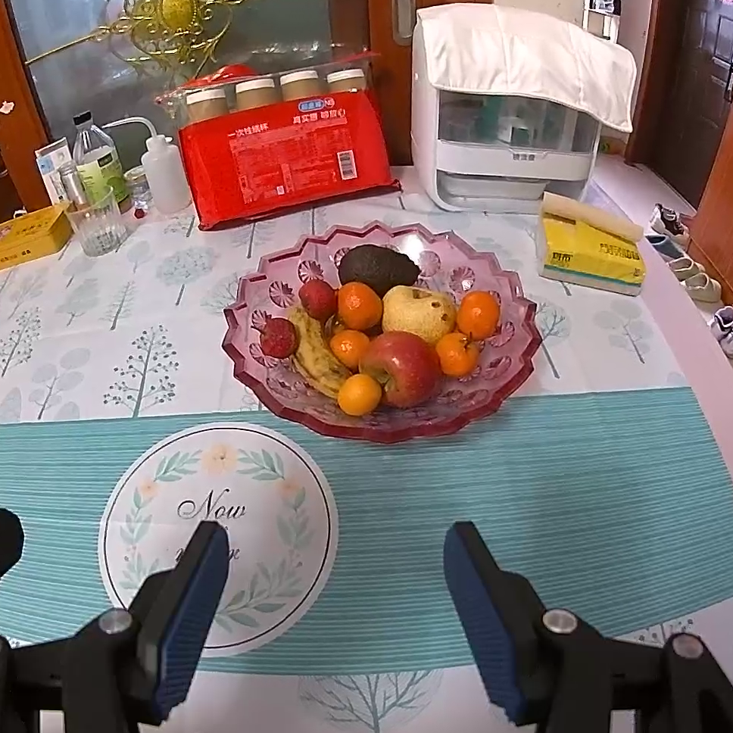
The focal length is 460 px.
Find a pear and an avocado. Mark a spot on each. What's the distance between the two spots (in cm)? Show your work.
Pear: at (419, 309), depth ≈ 39.7 cm
Avocado: at (378, 269), depth ≈ 42.4 cm
Offset across the image ≈ 5.6 cm
Depth offset = 42.4 − 39.7 = 2.7 cm
Straight-line distance = √(offset across the image² + depth offset²) = √(5.6² + 2.7²) = 6.2 cm
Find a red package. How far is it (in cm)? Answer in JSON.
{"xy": [285, 157], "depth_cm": 55.8}
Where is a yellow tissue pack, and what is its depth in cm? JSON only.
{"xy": [591, 250], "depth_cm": 46.2}
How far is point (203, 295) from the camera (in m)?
0.526
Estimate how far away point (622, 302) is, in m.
0.478
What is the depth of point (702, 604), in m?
0.270
